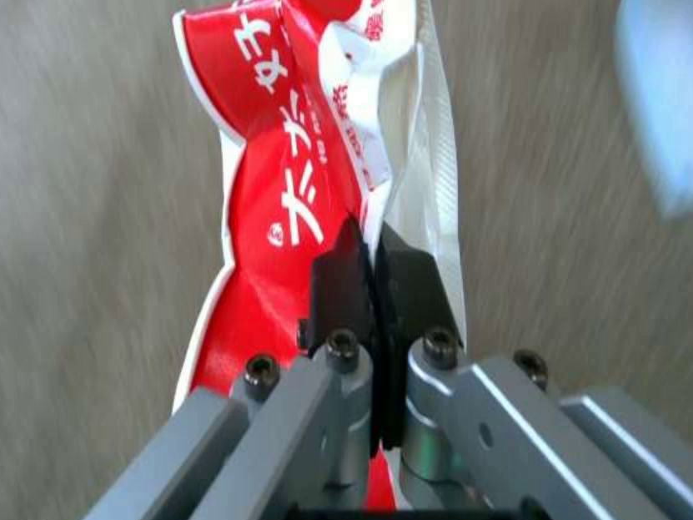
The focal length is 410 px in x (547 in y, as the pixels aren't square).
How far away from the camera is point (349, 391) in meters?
0.09

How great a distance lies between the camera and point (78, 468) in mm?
223

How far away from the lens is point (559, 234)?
203 mm

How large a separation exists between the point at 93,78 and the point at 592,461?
0.36 m

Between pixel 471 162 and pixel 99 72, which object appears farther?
pixel 99 72

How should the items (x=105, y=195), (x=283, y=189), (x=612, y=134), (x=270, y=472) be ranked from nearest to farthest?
1. (x=270, y=472)
2. (x=283, y=189)
3. (x=612, y=134)
4. (x=105, y=195)

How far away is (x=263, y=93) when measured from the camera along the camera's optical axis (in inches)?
6.47

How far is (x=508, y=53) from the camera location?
0.23m

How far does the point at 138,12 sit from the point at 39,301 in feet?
0.60

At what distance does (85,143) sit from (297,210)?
218mm

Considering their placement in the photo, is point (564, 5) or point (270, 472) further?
point (564, 5)

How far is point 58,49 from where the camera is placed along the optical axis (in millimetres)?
324

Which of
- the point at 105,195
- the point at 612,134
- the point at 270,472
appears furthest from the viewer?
the point at 105,195

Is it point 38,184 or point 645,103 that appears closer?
point 645,103

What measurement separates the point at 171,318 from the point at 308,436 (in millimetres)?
189

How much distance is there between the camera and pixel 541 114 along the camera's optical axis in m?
0.22

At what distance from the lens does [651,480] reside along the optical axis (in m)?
0.07

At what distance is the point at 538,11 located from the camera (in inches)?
9.37

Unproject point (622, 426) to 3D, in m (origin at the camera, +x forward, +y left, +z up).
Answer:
(0.073, -0.048, -0.022)

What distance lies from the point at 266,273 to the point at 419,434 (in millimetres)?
101

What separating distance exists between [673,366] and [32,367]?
1.133ft

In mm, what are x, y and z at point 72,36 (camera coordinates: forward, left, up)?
(325, 232, 142)

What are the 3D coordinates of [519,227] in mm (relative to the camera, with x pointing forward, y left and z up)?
(208, -87, 12)
